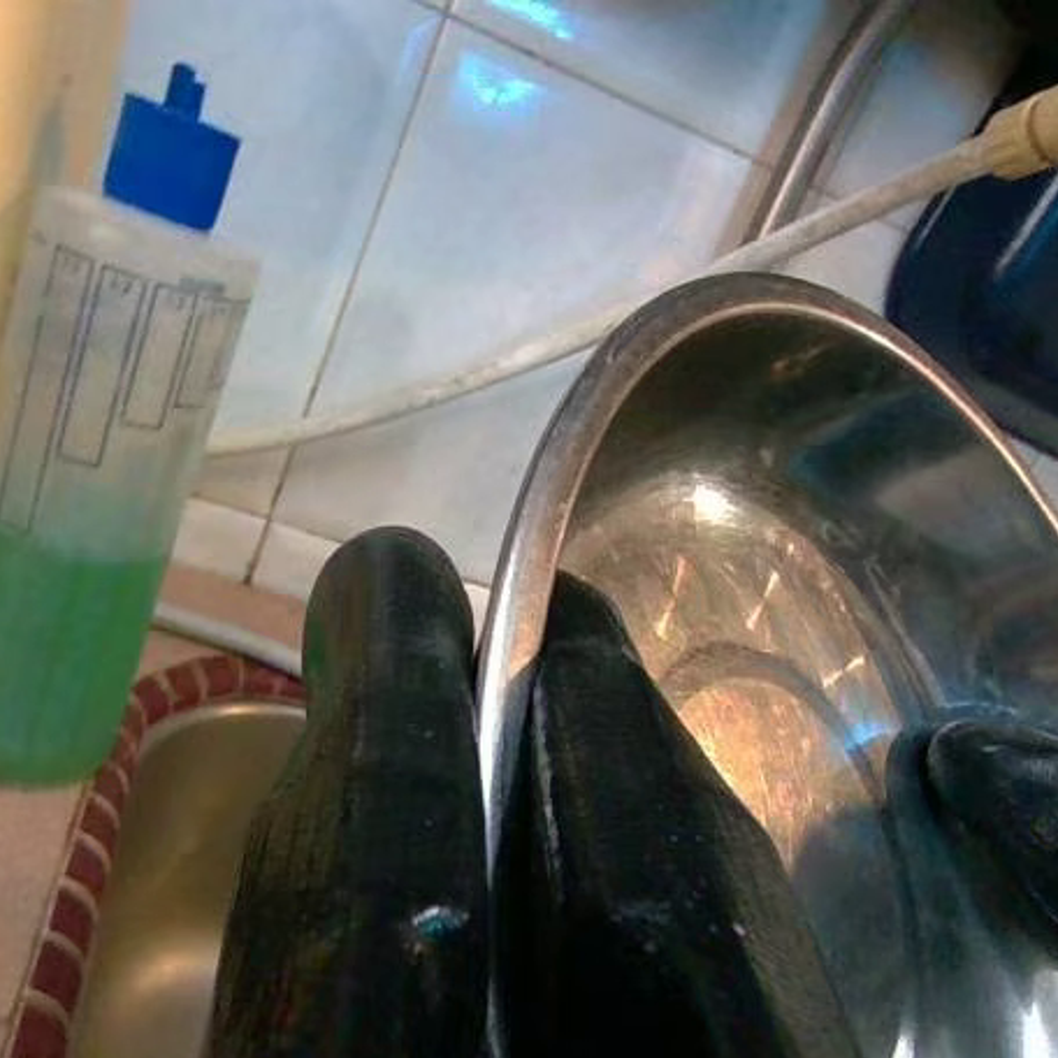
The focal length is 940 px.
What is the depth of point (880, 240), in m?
0.441
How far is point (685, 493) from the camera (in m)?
0.162
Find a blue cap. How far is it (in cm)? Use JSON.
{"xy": [170, 163], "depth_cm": 23.3}
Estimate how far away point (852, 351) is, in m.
0.151
